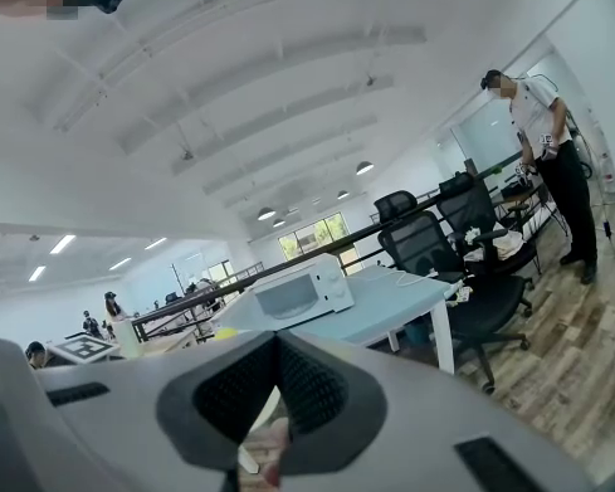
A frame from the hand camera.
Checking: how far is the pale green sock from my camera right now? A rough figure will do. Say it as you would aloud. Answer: not in the image
Tell me how far into the scene point <345, 159> sits, measured from the camera. A rough figure will do. Say it as you would aloud. Answer: nineteen feet
the depth at the microwave? A rough figure will do. Say it as you would aloud. Answer: three feet
